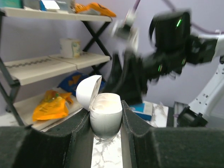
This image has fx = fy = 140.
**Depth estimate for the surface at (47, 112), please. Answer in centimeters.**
around 56.6 cm

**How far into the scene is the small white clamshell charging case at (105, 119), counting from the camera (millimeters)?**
around 96 mm

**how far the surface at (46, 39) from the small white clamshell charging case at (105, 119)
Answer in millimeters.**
around 807 mm

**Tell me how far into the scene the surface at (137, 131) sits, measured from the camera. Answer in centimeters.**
around 7.2 cm

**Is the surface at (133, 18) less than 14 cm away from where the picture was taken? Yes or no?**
no

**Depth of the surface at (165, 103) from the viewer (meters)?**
around 0.838 m

